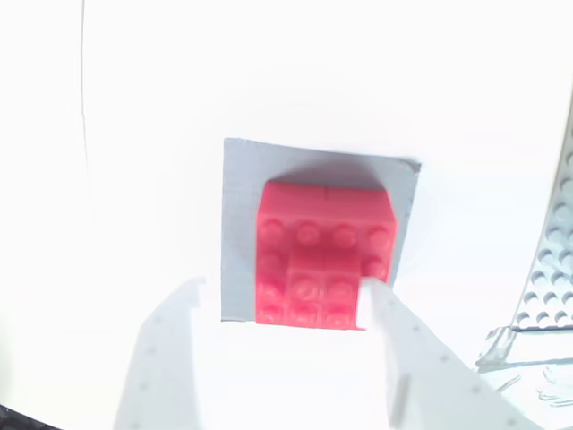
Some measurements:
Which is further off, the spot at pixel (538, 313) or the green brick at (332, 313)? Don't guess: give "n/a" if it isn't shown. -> n/a
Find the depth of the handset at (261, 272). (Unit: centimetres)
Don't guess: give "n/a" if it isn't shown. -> n/a
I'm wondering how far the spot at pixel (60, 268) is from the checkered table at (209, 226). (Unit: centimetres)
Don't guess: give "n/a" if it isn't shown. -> n/a
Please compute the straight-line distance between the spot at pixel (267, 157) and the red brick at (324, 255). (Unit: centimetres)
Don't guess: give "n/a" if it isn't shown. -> 3.1cm
